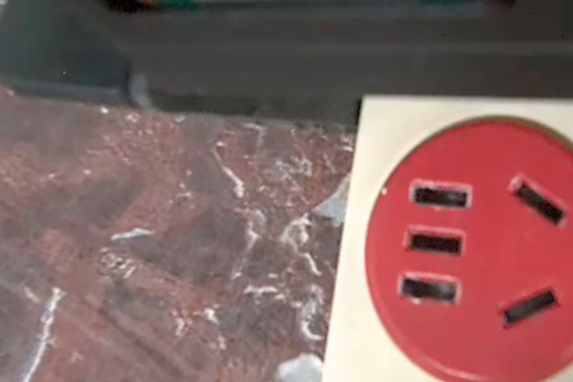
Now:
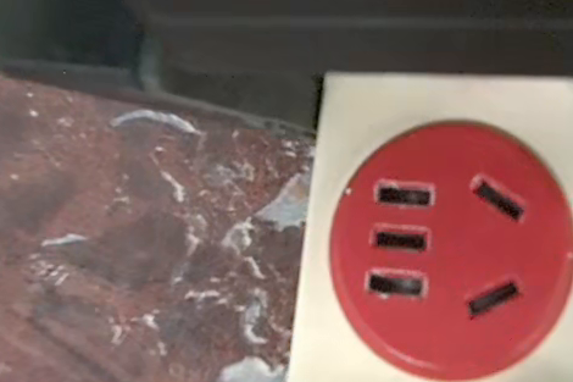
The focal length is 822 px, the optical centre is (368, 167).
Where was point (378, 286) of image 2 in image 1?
[411, 290]
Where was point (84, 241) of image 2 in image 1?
[150, 235]
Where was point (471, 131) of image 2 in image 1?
[512, 128]
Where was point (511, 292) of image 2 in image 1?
[549, 301]
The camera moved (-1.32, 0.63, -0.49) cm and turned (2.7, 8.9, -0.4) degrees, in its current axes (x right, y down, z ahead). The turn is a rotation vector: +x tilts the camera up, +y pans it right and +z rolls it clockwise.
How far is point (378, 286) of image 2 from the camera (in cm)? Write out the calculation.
Match in image 1: (411, 290)
Lens distortion: small, but non-square pixels can throw off triangulation
Depth by eye ≈ 12.0 cm
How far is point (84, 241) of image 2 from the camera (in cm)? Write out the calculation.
Match in image 1: (150, 235)
Lens distortion: small
Without the rotation = (150, 235) rotated by (-2.7, -8.9, 0.4) degrees = (4, 277)
Shift in x = 4 − 84 = -80 px
Pixels from centre = 4 − 368 = -364 px
Depth = (focal length × move right − pixels from centre × move ahead) ÷ shift = (822 × (-1.32) − (-364) × (-0.49)) ÷ (-80) = (-1085.04 − 178.36) ÷ (-80) = -1263.4 ÷ (-80) = 15.8 cm
